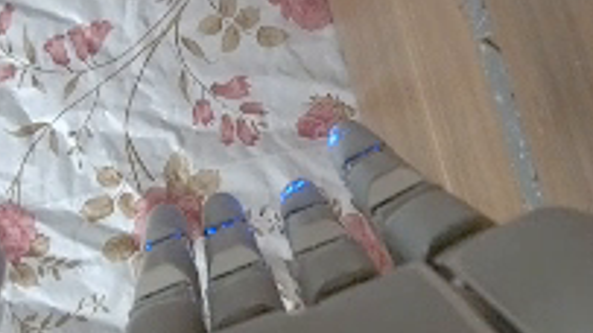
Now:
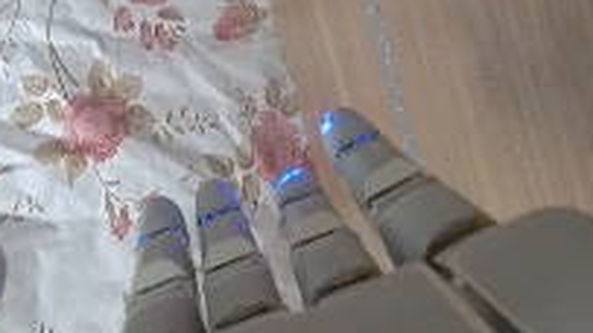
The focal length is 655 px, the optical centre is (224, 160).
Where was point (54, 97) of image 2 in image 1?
[126, 190]
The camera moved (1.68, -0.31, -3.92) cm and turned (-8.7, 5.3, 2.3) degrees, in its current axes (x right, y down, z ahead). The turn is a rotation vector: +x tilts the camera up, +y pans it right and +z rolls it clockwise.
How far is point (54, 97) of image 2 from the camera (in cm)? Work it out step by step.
Same point in image 1: (126, 190)
Lens distortion: small
With the camera's turn undone = (126, 190) rotated by (8.7, -5.3, -2.3) degrees = (62, 95)
Parallax in x = 62 - 54 = 8 px, too small to triangulate
Depth ~ 53.2 cm
